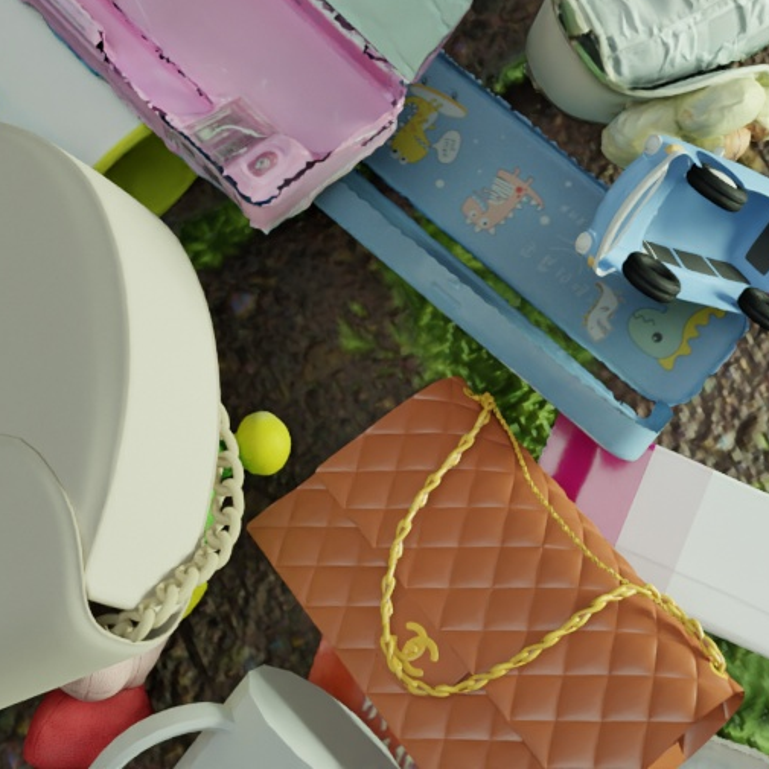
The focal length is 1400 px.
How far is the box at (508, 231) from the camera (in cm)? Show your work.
Endpoints: (389, 140), (693, 396)
True size ~ 17.2 cm
Size in pixels = sqrt((693 - 389)**2 + (396 - 140)**2) = 397 px
Depth = focal length * true size / size in pixels = 1400 * 17.2 / 397 = 60.7 cm
